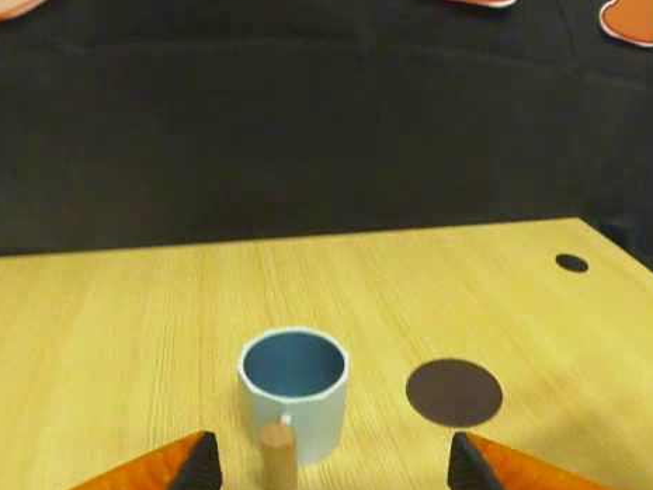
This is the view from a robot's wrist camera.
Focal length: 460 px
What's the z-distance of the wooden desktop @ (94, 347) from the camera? About 36.1 centimeters.
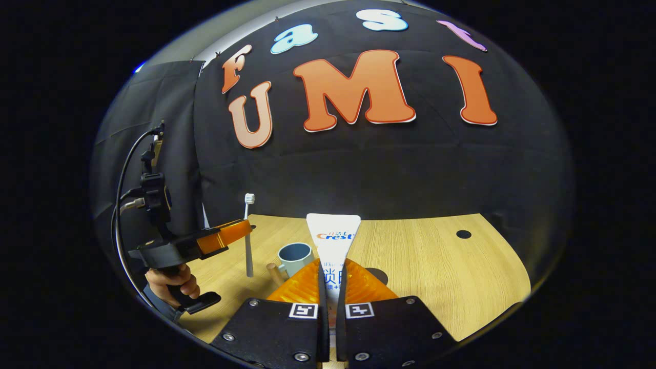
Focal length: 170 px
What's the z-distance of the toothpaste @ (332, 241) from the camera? About 14.2 centimeters.
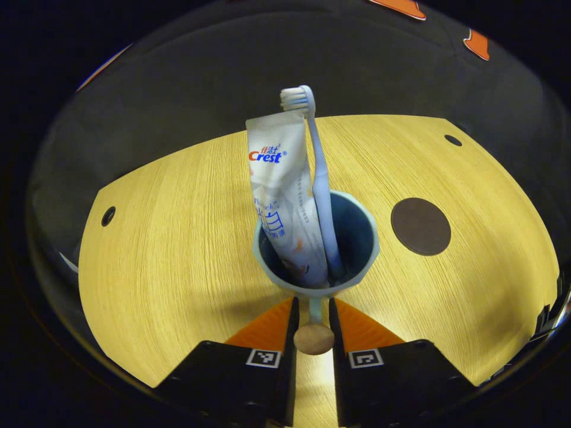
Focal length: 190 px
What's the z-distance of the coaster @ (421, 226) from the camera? About 21.8 centimeters.
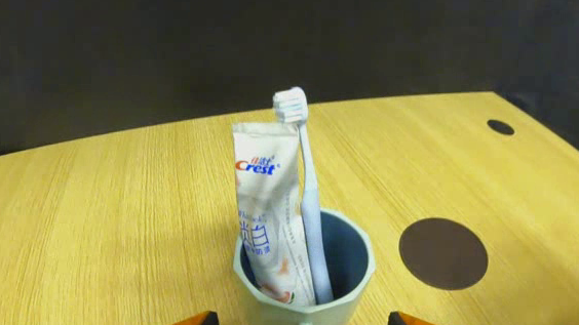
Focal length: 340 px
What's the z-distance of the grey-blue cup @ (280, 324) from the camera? About 17.1 centimeters.
